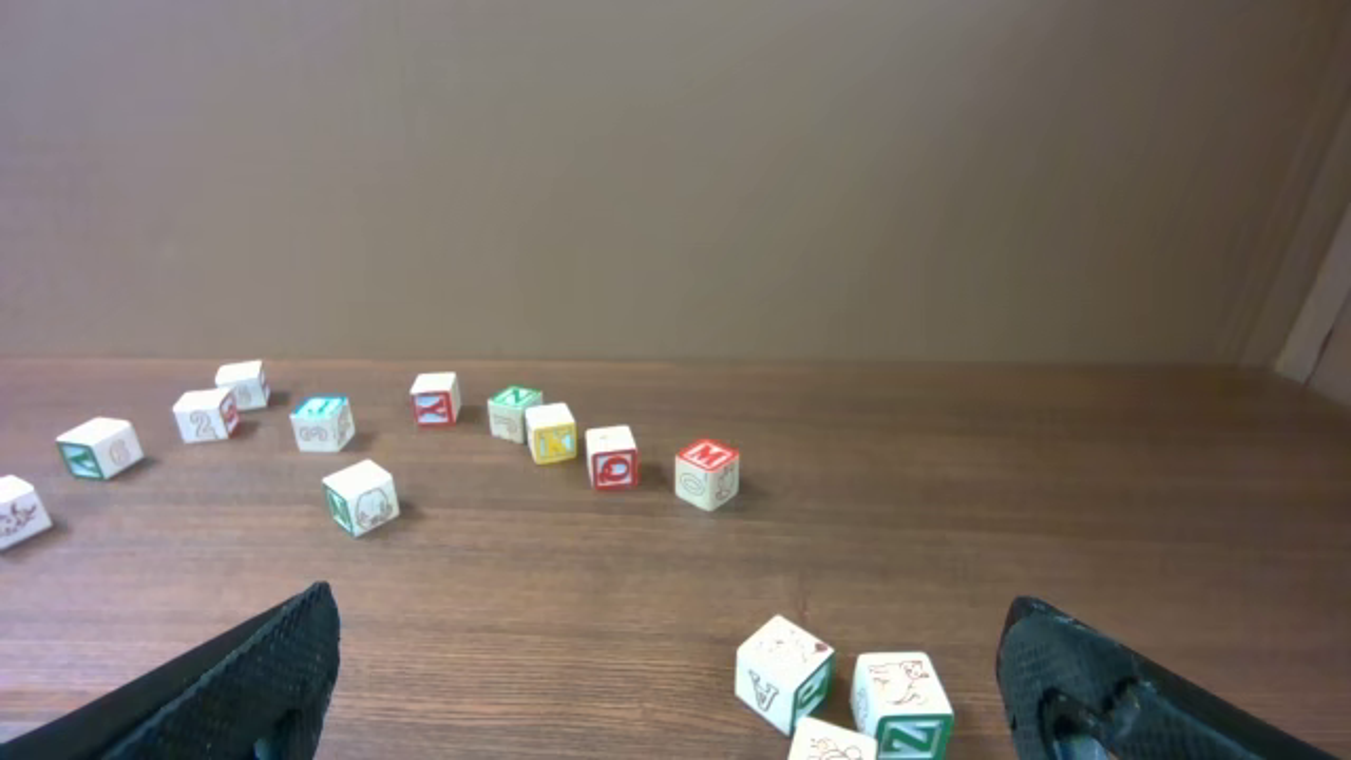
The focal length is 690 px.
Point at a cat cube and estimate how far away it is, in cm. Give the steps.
Location: (786, 657)
Endpoints: (746, 642), (822, 702)
Span in pixels = sqrt((822 - 746)^2 + (702 - 642)^2) = 97 px
Physical span ≈ 4.1 cm
Distance from the camera = focal length * physical span / span in pixels = 690 * 4.1 / 97 = 29.2 cm
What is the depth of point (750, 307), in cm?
62.0
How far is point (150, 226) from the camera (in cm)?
59.8
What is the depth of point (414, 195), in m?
0.58
